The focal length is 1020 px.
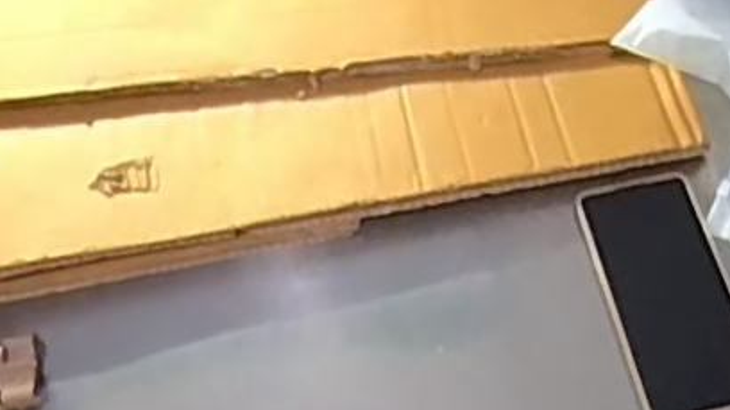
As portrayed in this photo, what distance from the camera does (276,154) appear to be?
2.232ft

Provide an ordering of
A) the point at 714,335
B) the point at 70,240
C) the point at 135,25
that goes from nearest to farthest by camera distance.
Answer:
1. the point at 714,335
2. the point at 70,240
3. the point at 135,25

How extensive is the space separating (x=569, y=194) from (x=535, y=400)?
0.467 feet

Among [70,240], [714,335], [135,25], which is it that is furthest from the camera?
[135,25]

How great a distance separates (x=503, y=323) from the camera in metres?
0.628

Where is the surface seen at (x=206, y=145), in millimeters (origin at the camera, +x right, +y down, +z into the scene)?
(-107, -40, 695)

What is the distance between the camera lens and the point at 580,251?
0.642m

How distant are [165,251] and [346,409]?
15.7cm

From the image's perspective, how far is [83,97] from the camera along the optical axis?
2.372 feet

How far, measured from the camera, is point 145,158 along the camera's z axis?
0.693m

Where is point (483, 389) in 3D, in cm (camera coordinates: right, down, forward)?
(7.1, 11.0, 60.8)

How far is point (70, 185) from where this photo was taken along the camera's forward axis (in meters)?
0.686

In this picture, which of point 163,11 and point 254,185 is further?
point 163,11

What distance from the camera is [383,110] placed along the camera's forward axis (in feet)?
2.292

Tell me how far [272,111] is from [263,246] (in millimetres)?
98

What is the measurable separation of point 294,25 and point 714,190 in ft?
1.018

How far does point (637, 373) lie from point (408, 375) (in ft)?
0.448

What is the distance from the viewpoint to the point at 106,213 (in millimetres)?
674

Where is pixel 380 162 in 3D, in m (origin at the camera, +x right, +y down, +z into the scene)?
(0.010, -0.028, 0.669)

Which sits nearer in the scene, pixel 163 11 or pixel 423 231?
pixel 423 231

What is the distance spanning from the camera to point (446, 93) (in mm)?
703

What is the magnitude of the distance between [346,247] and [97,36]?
9.55 inches

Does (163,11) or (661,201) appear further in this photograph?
(163,11)
